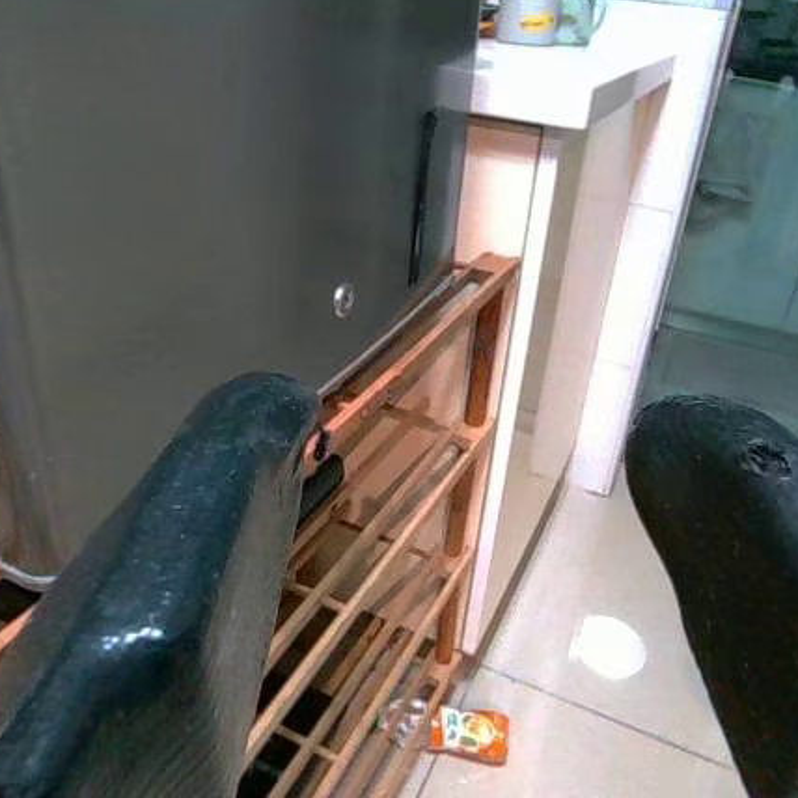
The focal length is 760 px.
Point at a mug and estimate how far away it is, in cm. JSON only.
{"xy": [528, 10], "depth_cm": 93.5}
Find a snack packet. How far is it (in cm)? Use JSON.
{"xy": [467, 733], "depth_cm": 89.0}
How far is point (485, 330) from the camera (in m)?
0.72
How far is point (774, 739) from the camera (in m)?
0.07
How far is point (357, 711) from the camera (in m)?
0.74
